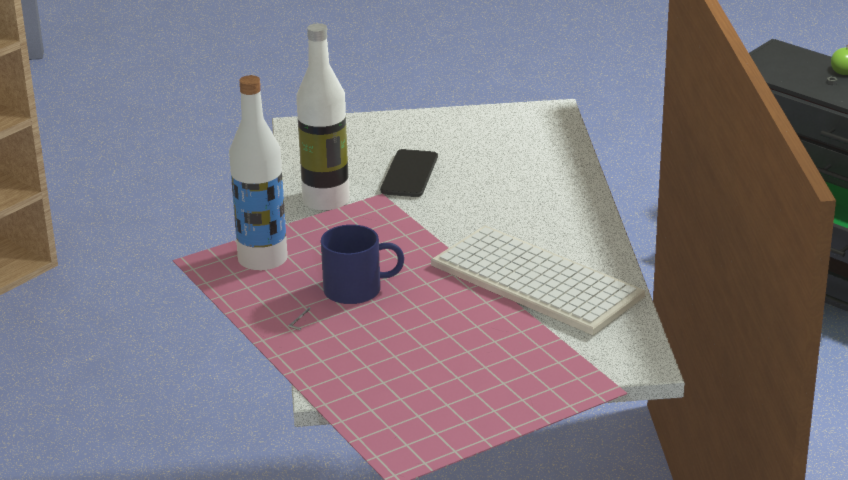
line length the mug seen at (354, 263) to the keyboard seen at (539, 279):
0.28 meters
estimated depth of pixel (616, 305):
2.68 meters
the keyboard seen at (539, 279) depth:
2.74 meters
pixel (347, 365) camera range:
2.59 meters
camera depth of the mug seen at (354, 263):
2.69 meters
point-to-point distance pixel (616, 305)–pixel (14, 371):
1.59 meters
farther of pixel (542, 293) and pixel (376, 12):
pixel (376, 12)
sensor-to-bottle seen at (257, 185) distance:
2.73 meters
